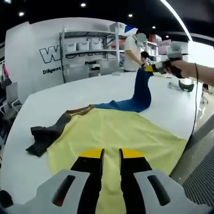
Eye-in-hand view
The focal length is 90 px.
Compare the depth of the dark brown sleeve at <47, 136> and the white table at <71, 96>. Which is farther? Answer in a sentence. Checking the dark brown sleeve at <47, 136> against the white table at <71, 96>, the farther from the camera turns out to be the white table.
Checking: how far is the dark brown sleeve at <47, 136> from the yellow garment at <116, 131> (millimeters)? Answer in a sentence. A straight line from the dark brown sleeve at <47, 136> to the yellow garment at <116, 131> would be 225 mm long.
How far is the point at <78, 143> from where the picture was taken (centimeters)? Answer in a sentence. The point at <78, 143> lies at roughly 25.8 cm from the camera.
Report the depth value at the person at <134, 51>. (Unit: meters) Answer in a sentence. The distance from the camera to the person at <134, 51> is 1.298 m.
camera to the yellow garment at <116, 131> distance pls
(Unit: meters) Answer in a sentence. Relative to the camera, the yellow garment at <116, 131> sits at a depth of 0.296 m.
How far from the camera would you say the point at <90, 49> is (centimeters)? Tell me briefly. The point at <90, 49> is at a depth of 205.0 cm.
